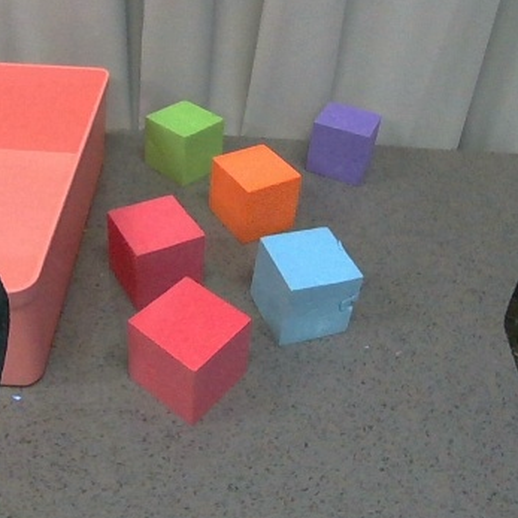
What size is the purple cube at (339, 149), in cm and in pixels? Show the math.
Real span ≈ 8.1 cm
Endpoints: (333, 177), (351, 107)
Span in the image = √((351 - 333)² + (177 - 107)²) = 72 px
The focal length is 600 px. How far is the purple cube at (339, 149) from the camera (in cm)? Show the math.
Distance from the camera = focal length × real span / span in the image = 600 × 8.1 / 72 = 67.5 cm
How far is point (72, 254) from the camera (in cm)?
48.9
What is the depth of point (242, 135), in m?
0.740
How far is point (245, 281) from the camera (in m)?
0.514
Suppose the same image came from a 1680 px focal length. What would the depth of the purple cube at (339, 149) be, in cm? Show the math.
Distance from the camera = focal length × real span / span in the image = 1680 × 8.1 / 72 = 189.0 cm
